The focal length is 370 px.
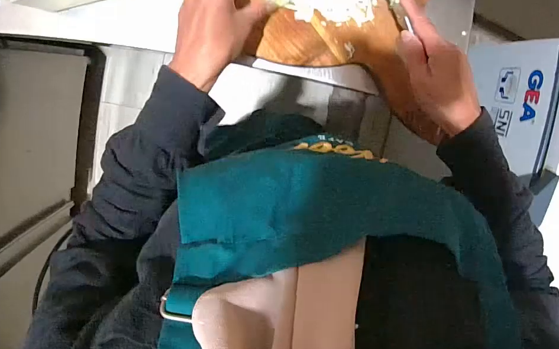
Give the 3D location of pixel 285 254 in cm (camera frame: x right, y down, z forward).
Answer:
(0.3, 4.4, 19.7)

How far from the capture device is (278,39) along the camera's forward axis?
375 mm

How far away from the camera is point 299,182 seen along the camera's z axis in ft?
0.780

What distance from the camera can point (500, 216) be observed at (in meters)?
0.305

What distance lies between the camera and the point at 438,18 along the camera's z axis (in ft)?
1.303

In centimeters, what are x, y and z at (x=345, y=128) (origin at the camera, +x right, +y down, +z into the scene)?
(22.7, -15.8, 123.3)

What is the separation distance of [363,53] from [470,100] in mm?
136

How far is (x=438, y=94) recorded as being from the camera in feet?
0.996

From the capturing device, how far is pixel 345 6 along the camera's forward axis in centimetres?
36.7

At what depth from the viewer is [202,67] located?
29.5 centimetres

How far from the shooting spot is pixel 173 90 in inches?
11.98

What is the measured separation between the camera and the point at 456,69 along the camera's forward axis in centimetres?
29.4

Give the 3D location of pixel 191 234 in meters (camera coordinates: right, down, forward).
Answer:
(-0.053, 0.037, 0.217)
